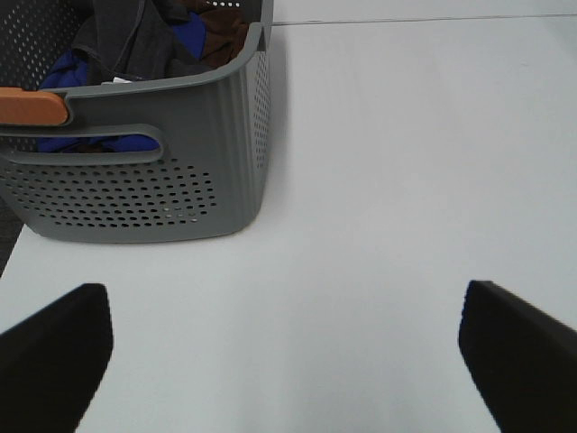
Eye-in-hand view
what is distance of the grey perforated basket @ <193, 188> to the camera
The depth is 0.369m.
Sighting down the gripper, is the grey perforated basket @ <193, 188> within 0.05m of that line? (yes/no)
no
